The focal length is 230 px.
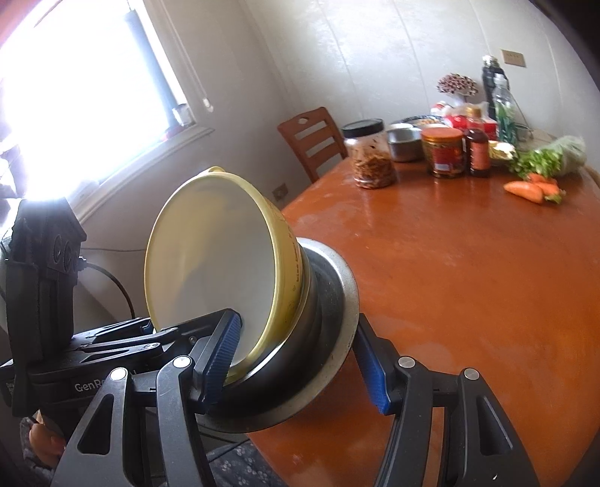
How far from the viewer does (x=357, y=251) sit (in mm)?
334

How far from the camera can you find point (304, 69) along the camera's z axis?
3.522ft

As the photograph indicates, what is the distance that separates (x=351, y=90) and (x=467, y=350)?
1355 millimetres

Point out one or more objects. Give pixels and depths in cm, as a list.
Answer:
- orange wooden table [468,281]: 21.9 cm
- yellow bowl [221,255]: 15.7 cm

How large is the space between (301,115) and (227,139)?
440 mm

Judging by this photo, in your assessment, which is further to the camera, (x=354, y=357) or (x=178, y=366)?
(x=354, y=357)

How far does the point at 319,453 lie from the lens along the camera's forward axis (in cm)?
14.7

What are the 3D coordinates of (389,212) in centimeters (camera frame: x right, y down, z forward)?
(16.5, -7.7, 38.0)

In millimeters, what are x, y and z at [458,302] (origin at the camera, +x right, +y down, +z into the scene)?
(181, 51, 207)

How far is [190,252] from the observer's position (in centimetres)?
15.9

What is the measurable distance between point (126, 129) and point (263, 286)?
1160 mm

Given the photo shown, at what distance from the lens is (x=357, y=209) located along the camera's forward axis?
422 mm

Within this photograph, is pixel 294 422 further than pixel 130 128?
No

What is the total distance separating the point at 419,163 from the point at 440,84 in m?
0.654

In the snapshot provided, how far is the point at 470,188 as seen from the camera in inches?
13.63

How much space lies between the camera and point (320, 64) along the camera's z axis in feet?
3.274

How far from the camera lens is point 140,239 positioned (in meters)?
0.848

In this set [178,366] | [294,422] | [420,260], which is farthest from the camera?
[420,260]
